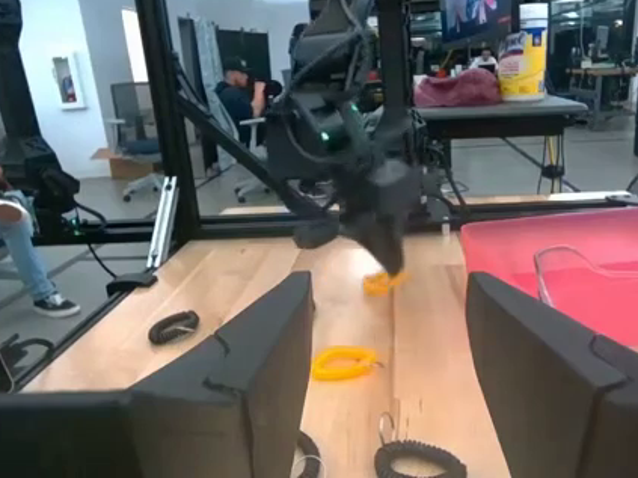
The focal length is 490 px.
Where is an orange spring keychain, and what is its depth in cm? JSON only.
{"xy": [326, 373], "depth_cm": 42.1}
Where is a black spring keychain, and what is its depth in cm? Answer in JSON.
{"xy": [175, 327], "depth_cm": 51.4}
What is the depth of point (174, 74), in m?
0.730
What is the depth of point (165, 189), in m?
0.772
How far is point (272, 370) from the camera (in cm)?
6.8
